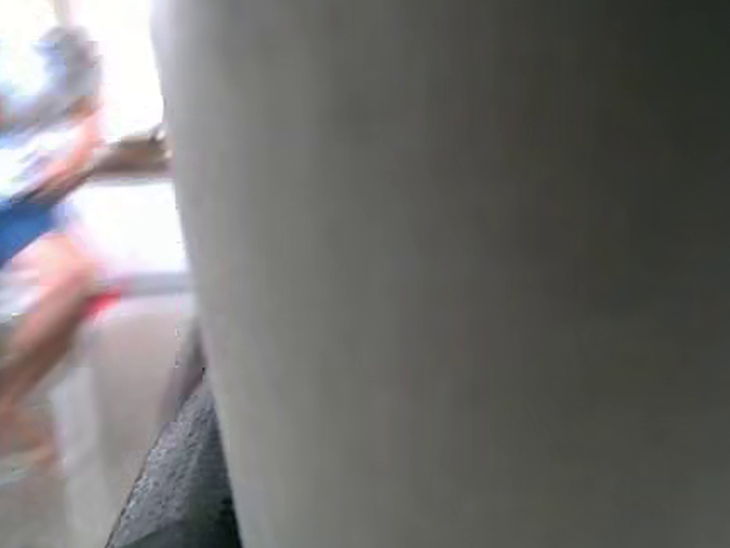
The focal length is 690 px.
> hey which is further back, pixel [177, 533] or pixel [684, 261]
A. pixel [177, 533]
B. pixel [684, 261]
A.
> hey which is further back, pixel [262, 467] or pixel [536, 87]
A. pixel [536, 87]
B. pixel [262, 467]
B.
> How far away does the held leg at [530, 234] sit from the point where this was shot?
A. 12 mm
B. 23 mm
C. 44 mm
C.
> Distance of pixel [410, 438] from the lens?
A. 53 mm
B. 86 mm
A.
